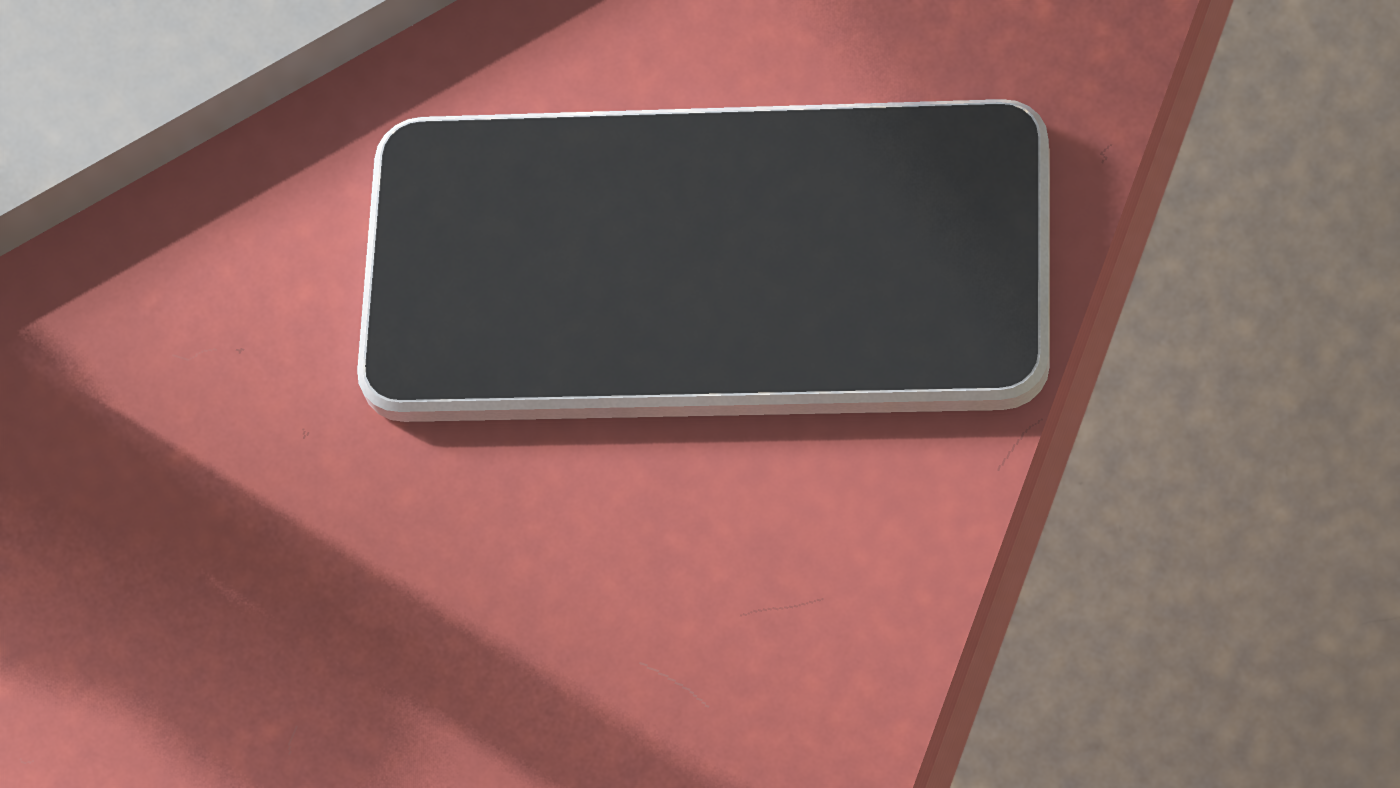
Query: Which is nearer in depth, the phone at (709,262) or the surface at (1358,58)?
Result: phone at (709,262)
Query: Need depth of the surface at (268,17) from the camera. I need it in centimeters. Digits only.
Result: 81.8
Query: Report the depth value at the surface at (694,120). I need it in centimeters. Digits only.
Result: 80.1
